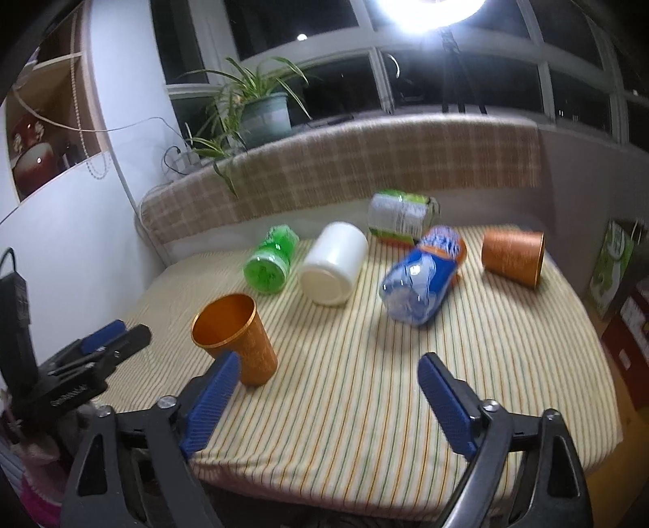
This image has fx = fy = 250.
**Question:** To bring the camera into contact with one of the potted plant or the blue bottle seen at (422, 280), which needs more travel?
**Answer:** The potted plant.

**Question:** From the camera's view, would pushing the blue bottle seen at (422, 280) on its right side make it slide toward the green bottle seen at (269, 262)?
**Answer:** Yes.

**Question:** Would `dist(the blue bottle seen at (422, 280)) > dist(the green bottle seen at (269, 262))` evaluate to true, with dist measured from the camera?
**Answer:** No.

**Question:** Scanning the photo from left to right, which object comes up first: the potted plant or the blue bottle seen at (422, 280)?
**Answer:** The potted plant.

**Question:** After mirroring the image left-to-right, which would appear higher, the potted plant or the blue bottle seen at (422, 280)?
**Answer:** The potted plant.

